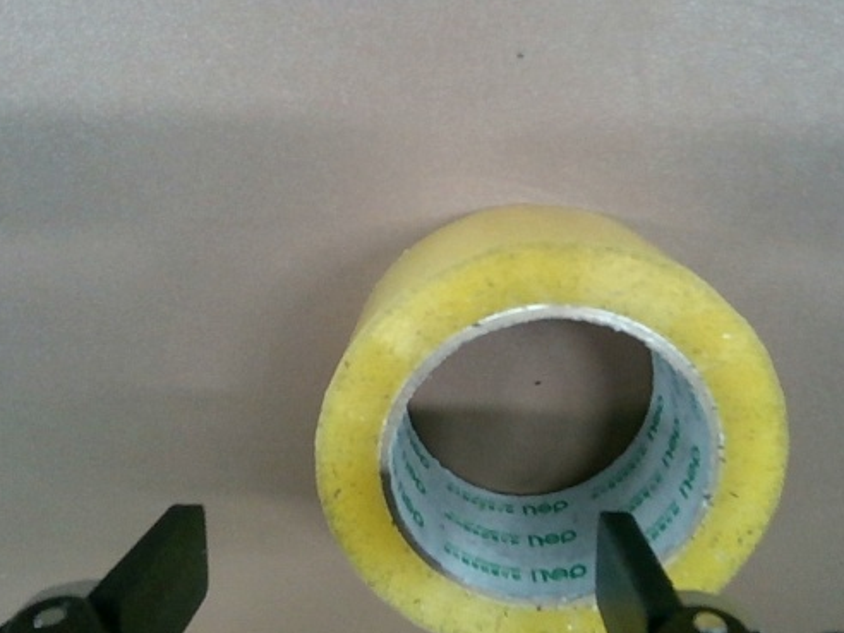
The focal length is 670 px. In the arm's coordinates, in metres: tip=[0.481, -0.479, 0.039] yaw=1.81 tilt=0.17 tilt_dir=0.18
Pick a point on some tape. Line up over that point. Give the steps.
Tape: pixel (551, 429)
Going straight down, the gripper lands at: (402, 546)
Gap right in the picture ≈ 0.042 m
Gap up in the picture ≈ 0.009 m
Picture right, in the arm's axes = (cos(yaw), sin(yaw)) = (cos(1.81), sin(1.81)) = (-0.237, 0.972)
Picture up, in the arm's axes = (-sin(yaw), cos(yaw)) = (-0.972, -0.237)
Move = gap right · picture right + gap up · picture up = 0.042 · (-0.237, 0.972) + 0.009 · (-0.972, -0.237) = (-0.019, 0.039) m
Target = tip + move = (0.481, -0.479) + (-0.019, 0.039) = (0.462, -0.440) m
Distance to move = √((-0.019)² + 0.039²) = 0.043 m
Already lined up (within 0.02 m)? 0.043 ≥ 0.02, so no
